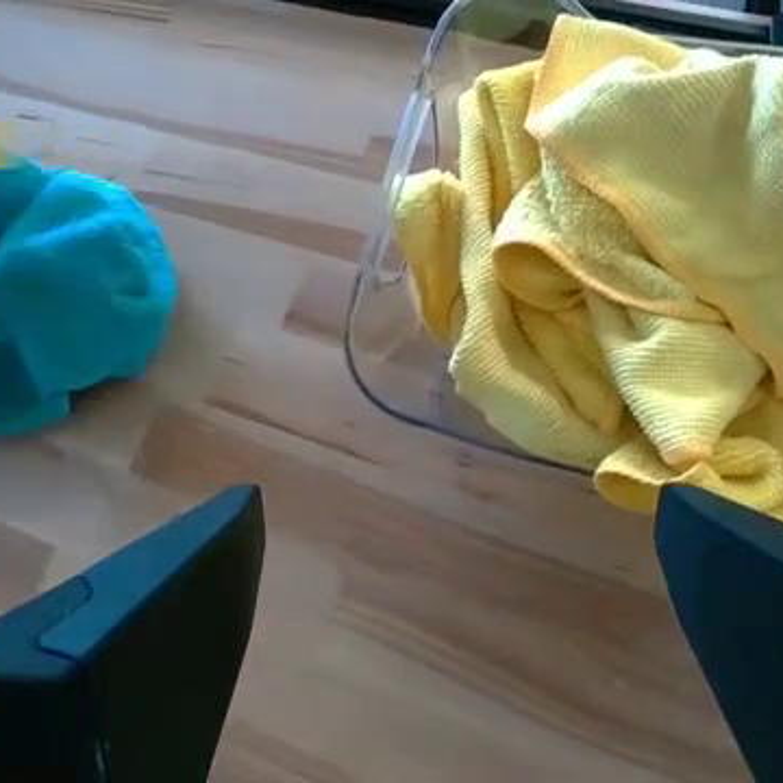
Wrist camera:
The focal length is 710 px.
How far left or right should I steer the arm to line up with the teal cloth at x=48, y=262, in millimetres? I'd say 158 mm to the left.
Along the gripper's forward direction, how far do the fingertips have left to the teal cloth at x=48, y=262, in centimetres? Around 19.7 cm to go.
